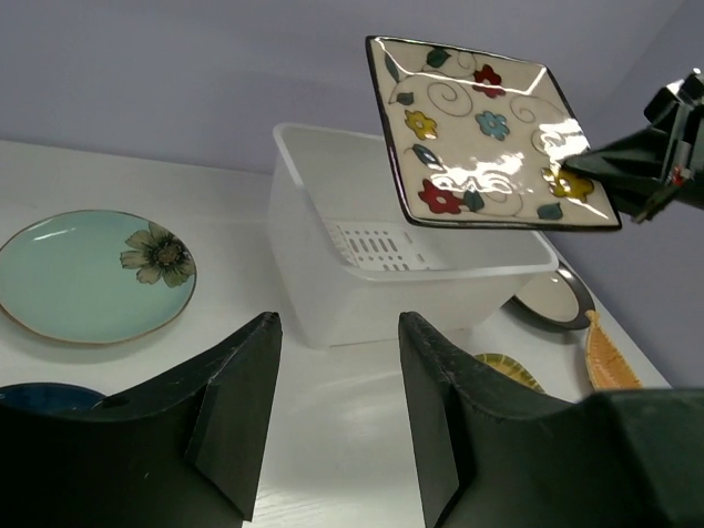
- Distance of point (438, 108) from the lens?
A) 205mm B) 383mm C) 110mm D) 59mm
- B
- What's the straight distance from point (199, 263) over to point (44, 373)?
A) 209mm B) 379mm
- A
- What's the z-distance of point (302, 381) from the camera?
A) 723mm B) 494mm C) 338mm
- B
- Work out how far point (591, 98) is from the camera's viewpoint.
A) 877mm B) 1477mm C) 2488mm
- A
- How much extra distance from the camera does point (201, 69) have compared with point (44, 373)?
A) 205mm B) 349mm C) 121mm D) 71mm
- A
